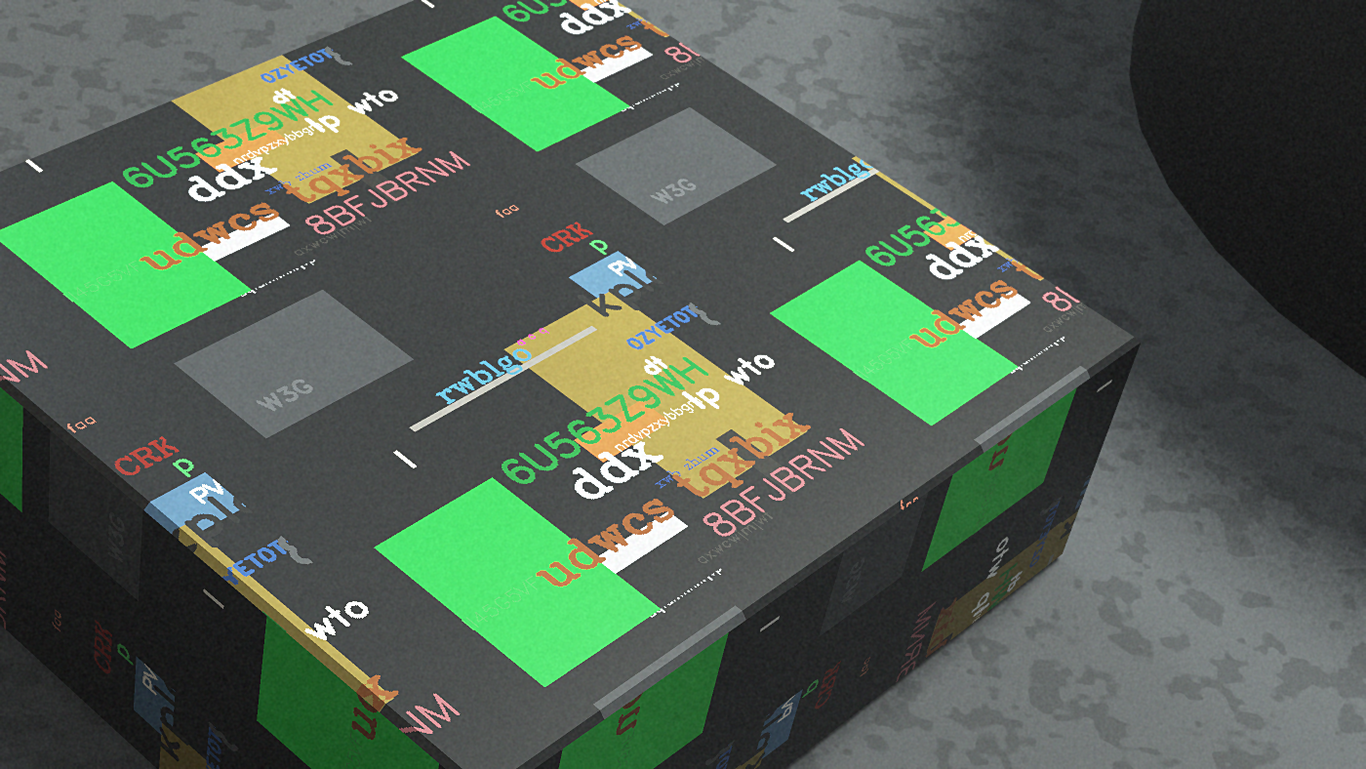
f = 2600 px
* **the spot at pixel (1016, 523) distance from lens (centimetres):** 34
* **depth to the spot at pixel (1102, 473) (centimetres):** 38
* **camera depth of the spot at pixel (78, 313) (centimetres):** 31
* **the spot at pixel (406, 388) depth (centimetres):** 31
* **spatial distance the spot at pixel (78, 313) to the spot at pixel (1102, 473) (centimetres):** 15
* **sensor-to-spot at pixel (528, 162) distance (centimetres):** 34
* **line length the spot at pixel (1016, 523) to the spot at pixel (528, 162) (centimetres):** 8
